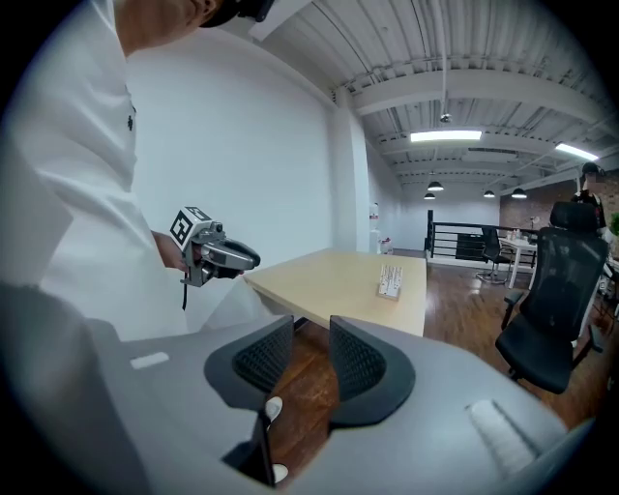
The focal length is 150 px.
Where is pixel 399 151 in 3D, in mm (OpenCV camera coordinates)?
(2074, -2219, 2804)

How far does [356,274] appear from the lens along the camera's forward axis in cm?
85.3

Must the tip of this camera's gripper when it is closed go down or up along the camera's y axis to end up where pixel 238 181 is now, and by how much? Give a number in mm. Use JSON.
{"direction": "up", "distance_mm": 479}

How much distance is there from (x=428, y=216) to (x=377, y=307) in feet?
14.235

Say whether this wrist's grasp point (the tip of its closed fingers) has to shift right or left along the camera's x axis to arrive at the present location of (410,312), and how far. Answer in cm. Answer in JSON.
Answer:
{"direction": "right", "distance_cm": 36.6}

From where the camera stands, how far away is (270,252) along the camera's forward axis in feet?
3.624

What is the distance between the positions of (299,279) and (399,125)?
3420 mm

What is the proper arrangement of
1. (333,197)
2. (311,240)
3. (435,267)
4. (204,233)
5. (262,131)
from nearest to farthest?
1. (204,233)
2. (262,131)
3. (311,240)
4. (333,197)
5. (435,267)

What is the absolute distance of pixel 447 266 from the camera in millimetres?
2583

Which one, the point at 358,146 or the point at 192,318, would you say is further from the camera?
the point at 358,146

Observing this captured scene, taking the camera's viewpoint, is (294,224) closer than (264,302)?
No

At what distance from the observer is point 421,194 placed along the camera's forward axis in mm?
4307

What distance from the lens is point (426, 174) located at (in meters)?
4.037

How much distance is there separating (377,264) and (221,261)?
39.35 inches

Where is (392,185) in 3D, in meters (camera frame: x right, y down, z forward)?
(2.553, -1.915, 4.141)

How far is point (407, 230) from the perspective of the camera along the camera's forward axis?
15.471 feet

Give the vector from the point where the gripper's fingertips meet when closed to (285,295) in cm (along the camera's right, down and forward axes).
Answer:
(-11.7, 18.4, 55.8)

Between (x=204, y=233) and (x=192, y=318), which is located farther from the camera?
(x=192, y=318)

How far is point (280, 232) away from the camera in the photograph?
1174 millimetres

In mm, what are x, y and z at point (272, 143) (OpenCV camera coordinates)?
(-322, -822, 1024)

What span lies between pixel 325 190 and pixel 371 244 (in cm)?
119.3

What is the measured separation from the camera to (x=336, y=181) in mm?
1712

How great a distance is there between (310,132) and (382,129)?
2.177 metres

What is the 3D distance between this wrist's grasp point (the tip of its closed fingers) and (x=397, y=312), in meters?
0.514

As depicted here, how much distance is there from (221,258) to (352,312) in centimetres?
46.8

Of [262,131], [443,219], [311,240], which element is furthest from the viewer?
[443,219]

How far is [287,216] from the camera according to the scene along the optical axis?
3.992ft
